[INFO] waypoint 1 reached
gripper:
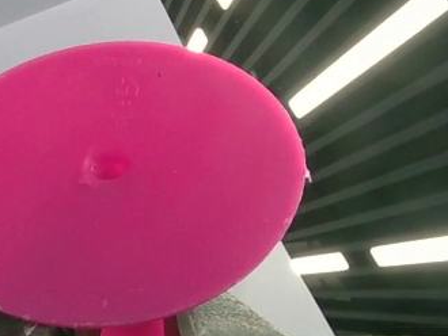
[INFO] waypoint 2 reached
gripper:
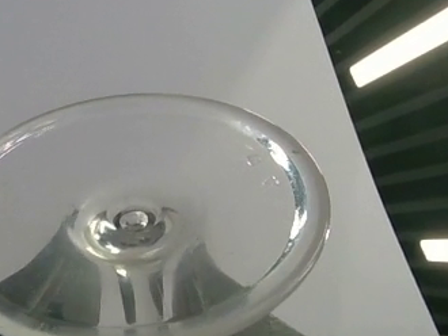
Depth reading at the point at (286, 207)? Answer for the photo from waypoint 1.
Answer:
around 8.7 centimeters
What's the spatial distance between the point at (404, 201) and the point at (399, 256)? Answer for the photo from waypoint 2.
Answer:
around 210.1 centimeters
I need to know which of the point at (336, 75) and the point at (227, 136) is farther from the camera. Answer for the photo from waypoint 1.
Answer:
the point at (336, 75)
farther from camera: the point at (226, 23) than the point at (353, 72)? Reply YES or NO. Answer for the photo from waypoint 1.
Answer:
YES
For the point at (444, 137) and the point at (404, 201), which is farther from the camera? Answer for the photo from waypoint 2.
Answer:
the point at (404, 201)
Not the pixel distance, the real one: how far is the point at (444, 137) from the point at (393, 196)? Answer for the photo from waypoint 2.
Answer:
around 54.0 centimeters
